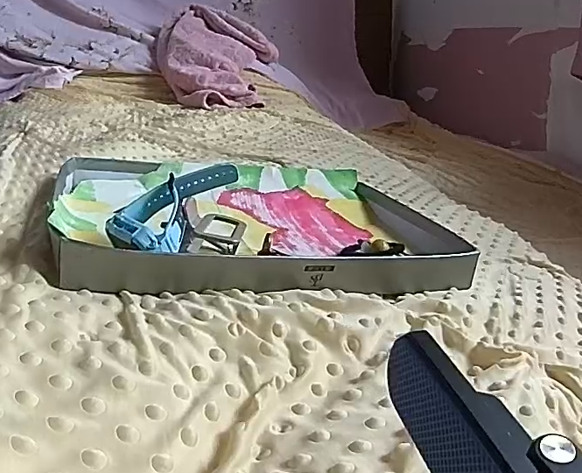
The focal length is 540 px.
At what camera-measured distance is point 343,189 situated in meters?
0.651

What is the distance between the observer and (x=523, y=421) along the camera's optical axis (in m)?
0.274

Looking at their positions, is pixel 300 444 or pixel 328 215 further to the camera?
pixel 328 215

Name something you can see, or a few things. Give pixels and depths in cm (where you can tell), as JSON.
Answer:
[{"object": "pink towel", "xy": [218, 58], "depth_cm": 139.5}, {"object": "shallow grey box", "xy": [261, 266], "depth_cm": 37.4}, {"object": "blue watch", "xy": [151, 215]}]

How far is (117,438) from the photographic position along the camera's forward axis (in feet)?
0.732

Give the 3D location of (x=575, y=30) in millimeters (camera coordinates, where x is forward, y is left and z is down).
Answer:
(1251, -809, -518)

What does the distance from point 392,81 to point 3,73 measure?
1469mm

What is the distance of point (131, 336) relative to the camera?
11.47 inches

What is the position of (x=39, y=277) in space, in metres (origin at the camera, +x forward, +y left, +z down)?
(0.328, 0.164, 0.030)

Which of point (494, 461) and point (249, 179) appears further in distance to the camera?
point (249, 179)

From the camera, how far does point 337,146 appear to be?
997mm

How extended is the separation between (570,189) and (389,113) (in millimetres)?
777

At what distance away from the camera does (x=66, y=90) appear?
4.067ft

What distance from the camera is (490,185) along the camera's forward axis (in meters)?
1.136

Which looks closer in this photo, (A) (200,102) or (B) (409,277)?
(B) (409,277)

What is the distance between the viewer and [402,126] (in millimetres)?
1672

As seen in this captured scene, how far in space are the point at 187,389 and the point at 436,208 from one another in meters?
0.506

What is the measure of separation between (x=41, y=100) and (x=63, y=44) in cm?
32.2
